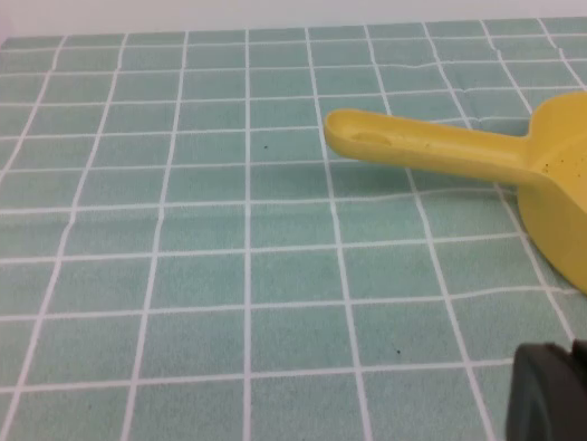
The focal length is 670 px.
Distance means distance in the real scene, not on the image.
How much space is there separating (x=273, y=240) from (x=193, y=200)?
0.204 ft

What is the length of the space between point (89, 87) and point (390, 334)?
12.67 inches

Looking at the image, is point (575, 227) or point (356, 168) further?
point (356, 168)

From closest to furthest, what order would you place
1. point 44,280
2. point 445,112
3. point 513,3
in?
1. point 44,280
2. point 445,112
3. point 513,3

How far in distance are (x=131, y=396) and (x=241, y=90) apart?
0.28 metres

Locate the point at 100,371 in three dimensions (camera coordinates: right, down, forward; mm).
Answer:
(-89, 70, 313)

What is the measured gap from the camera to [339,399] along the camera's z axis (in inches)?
11.75

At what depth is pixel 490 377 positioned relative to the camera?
0.30 meters

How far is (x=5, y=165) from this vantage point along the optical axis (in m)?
0.44

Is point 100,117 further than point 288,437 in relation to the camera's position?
Yes

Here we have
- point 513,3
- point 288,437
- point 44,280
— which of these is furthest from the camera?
point 513,3

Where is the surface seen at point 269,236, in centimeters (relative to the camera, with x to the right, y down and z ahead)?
(-1.4, 0.9, 38.3)

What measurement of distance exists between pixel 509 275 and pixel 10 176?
30.7cm

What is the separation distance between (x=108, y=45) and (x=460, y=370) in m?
0.41

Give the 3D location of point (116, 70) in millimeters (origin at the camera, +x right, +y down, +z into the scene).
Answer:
(-141, -119, 541)

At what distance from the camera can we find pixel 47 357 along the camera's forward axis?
31.9 cm

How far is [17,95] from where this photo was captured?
51.2 cm

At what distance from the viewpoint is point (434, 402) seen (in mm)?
295

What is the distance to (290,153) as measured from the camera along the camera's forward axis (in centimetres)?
44.8

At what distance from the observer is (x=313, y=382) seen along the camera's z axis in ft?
1.00

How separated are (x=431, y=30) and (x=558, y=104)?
20.8 centimetres

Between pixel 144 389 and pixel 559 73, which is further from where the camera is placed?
pixel 559 73

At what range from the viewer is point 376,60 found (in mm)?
550
